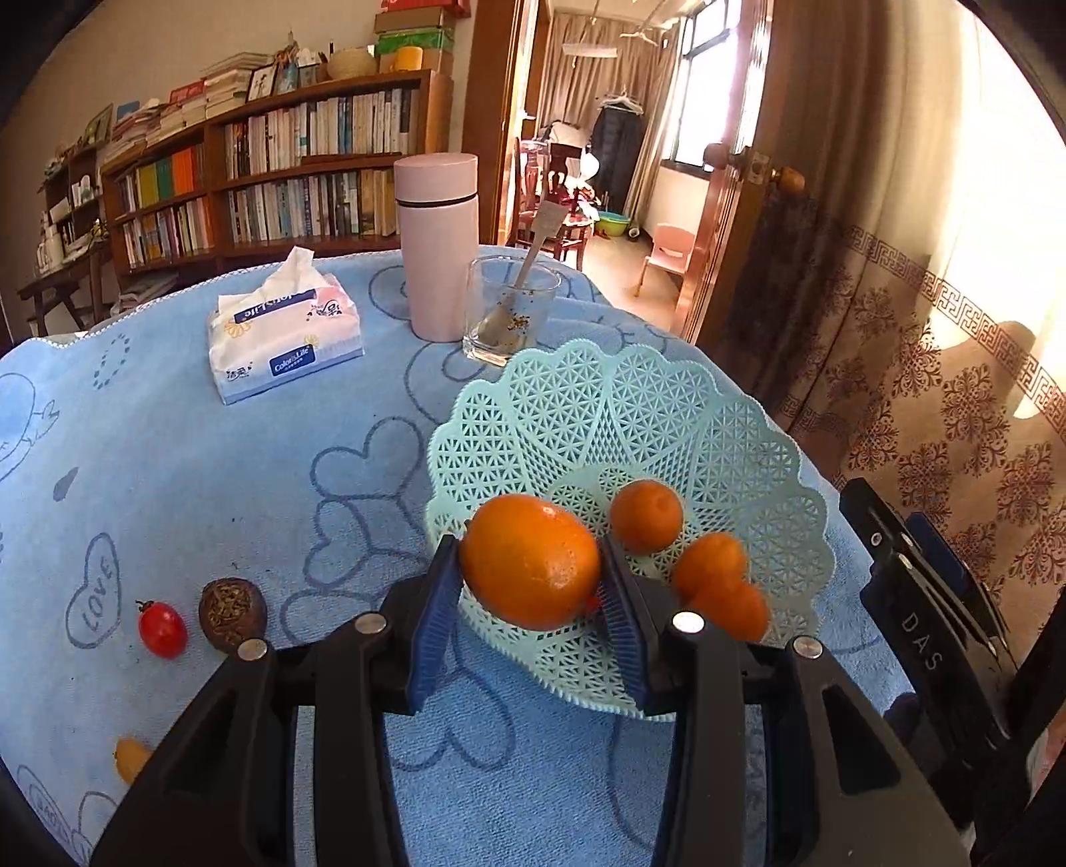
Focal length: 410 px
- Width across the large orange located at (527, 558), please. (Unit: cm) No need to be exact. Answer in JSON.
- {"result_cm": 4}
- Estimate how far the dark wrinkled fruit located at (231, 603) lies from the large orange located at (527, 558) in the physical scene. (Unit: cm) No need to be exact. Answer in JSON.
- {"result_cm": 15}
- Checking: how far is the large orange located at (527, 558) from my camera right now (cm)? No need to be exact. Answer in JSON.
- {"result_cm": 10}
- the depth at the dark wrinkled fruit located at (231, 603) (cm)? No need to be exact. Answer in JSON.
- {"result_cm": 14}
